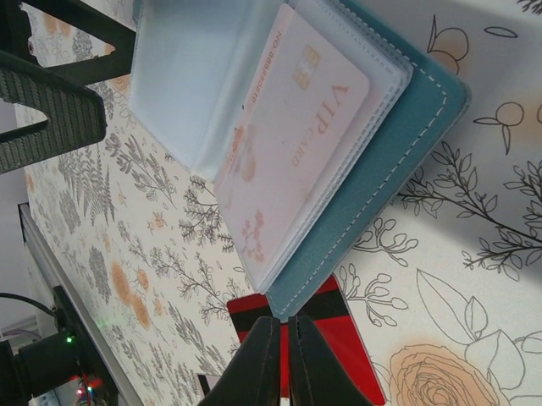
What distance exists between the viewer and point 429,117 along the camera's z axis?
0.08 metres

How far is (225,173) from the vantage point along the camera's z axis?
159 millimetres

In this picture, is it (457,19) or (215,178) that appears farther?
(215,178)

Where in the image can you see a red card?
[337,338]

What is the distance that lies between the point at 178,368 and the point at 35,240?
1.491 ft

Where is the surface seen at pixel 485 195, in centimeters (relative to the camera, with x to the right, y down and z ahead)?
(5.7, -0.2, 9.5)

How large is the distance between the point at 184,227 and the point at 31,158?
11.4 cm

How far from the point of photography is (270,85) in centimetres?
12.6

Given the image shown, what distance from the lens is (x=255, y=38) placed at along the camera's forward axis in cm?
13.2

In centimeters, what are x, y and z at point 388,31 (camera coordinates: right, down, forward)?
(3.0, -4.3, 9.1)

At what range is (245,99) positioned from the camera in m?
0.14

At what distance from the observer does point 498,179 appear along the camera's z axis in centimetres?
9.2

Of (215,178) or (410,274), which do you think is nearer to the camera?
(410,274)

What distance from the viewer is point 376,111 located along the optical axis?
0.294 feet

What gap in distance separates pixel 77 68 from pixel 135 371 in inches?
11.61

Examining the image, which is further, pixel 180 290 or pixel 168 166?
pixel 180 290

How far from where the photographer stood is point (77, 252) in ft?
1.40

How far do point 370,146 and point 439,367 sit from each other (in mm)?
76
